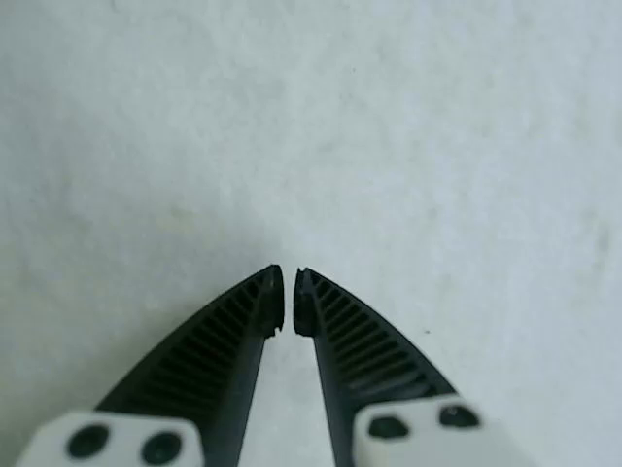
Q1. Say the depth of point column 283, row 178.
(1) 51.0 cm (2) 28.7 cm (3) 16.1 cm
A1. 3

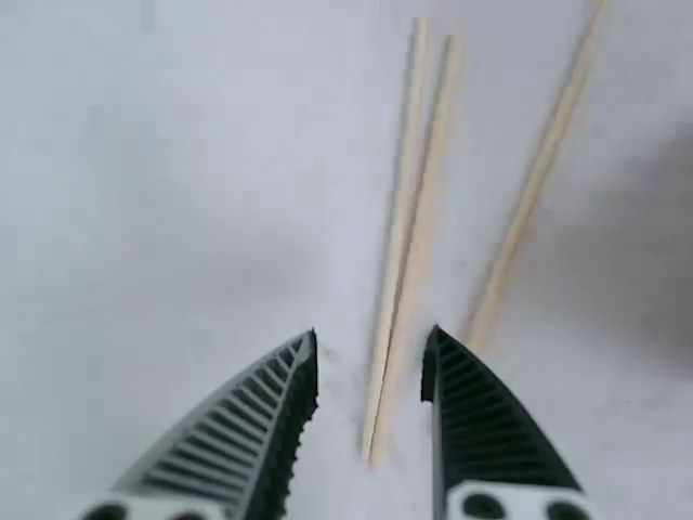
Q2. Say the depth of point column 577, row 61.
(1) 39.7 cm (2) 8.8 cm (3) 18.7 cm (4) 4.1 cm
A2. 3

